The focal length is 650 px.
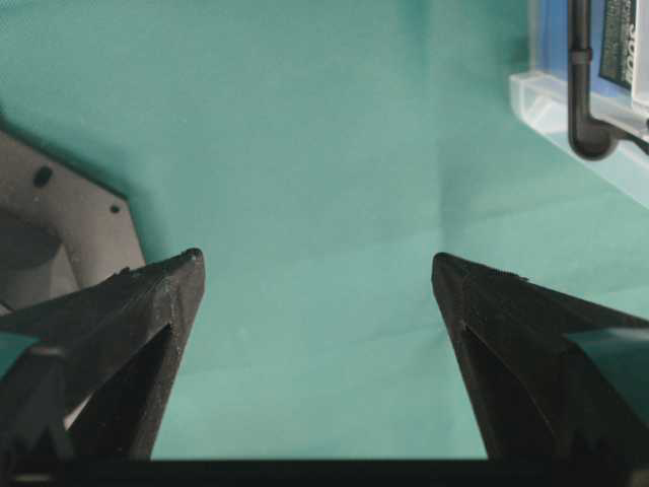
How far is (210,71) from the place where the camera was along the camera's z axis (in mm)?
348

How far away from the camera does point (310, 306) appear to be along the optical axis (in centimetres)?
42.3

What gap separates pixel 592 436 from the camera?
89 millimetres

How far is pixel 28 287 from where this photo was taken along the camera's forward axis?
0.347 metres

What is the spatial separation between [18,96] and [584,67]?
27.8cm

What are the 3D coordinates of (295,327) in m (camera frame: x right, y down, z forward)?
(-0.012, 0.059, 0.428)

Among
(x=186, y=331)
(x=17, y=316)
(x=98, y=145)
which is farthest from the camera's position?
(x=98, y=145)

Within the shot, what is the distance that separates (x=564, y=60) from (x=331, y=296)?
0.197 meters

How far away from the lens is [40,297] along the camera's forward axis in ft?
1.150

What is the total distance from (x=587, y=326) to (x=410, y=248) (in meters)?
0.310

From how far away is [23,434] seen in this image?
0.287 ft

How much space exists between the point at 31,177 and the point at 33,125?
0.028 m

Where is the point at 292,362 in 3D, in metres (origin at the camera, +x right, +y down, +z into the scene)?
(-0.015, 0.084, 0.440)

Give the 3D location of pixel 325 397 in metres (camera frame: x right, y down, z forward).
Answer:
(0.008, 0.112, 0.458)

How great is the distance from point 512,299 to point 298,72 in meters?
0.261

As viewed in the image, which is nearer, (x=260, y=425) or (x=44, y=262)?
(x=44, y=262)

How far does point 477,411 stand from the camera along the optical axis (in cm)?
13.7

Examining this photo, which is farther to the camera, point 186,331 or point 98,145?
point 98,145

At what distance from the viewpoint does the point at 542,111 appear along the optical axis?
36.2cm

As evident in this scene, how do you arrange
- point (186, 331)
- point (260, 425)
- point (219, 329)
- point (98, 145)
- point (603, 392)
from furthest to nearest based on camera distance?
1. point (260, 425)
2. point (219, 329)
3. point (98, 145)
4. point (186, 331)
5. point (603, 392)

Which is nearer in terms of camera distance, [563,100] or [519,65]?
[563,100]

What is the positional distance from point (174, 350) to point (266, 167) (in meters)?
0.242

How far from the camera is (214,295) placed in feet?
1.339
